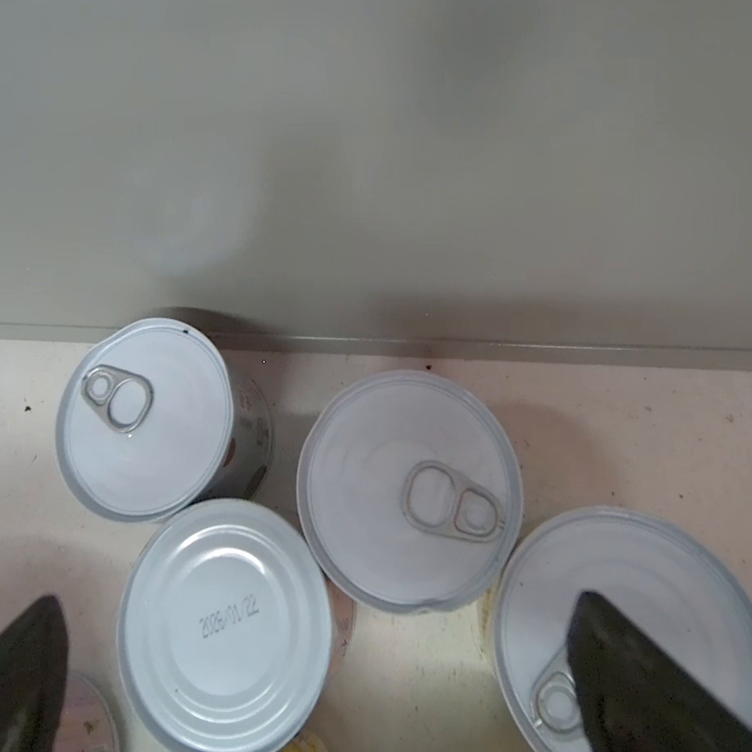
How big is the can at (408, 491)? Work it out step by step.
Physical size: about 7.5 cm
Opposite edges: (298, 498), (520, 484)
Apparent size = sqrt((520 - 298)^2 + (498 - 484)^2) = 222 px
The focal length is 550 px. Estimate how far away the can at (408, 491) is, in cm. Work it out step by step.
Depth = focal length * physical size / apparent size = 550 * 7.5 / 222 = 18.6 cm
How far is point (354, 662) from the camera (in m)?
0.226
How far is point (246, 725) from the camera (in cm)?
17.4
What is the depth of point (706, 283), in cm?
17.0
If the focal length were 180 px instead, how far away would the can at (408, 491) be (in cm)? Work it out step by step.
Depth = focal length * physical size / apparent size = 180 * 7.5 / 222 = 6.1 cm
